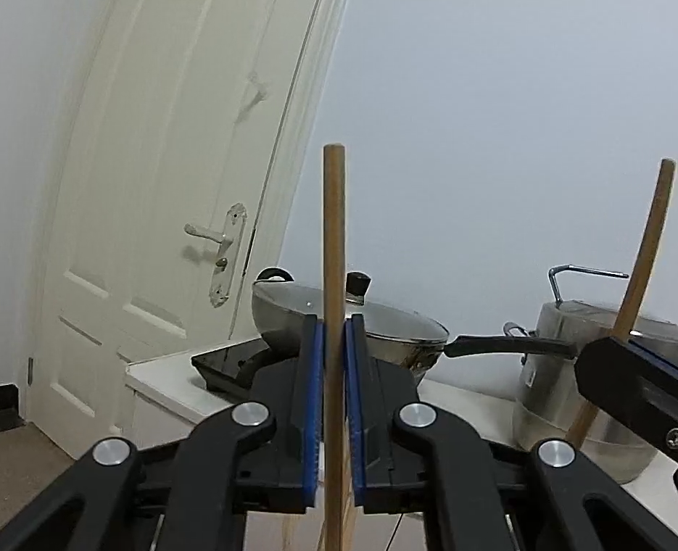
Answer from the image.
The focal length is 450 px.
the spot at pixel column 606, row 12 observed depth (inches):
30.1
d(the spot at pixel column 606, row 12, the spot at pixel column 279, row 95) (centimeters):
81.8
